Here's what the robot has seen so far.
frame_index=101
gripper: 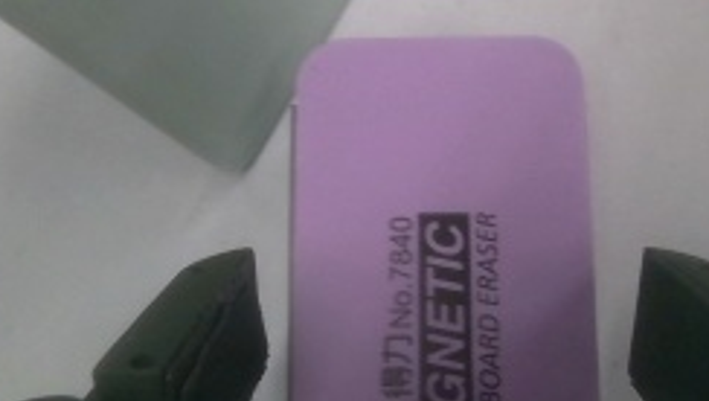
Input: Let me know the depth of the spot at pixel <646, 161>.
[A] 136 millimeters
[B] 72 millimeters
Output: A
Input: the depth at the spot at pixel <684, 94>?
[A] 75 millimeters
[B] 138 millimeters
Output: B
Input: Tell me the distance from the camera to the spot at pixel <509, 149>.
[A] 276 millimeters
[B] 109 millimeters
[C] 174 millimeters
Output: B
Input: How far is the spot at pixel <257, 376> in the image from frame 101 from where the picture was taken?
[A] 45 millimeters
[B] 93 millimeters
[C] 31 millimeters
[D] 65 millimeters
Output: B
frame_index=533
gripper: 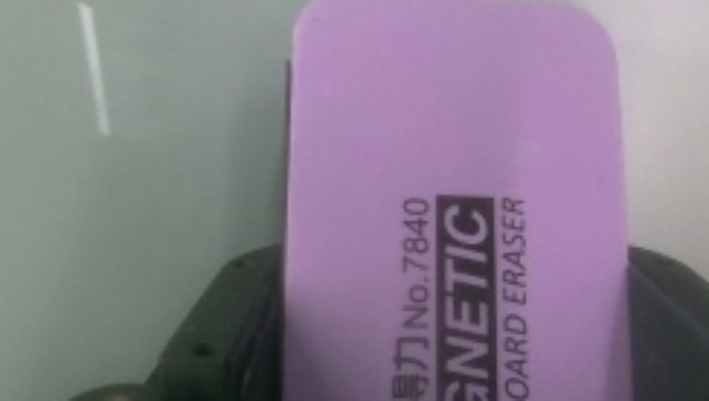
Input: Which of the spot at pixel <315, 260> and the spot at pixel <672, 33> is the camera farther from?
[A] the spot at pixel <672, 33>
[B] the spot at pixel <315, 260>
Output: A
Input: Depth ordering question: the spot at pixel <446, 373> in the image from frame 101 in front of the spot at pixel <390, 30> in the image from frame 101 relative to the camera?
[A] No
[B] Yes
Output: B
